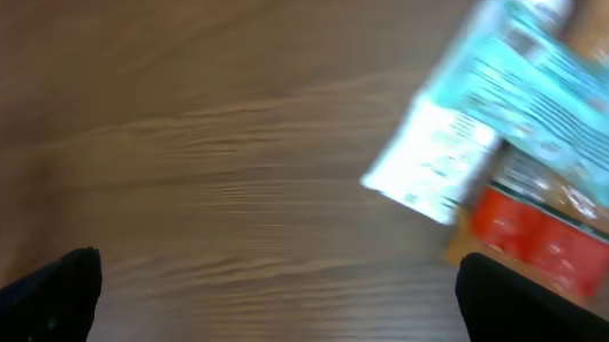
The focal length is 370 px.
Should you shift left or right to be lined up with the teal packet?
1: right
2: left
1
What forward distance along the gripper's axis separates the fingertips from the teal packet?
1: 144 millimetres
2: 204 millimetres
1
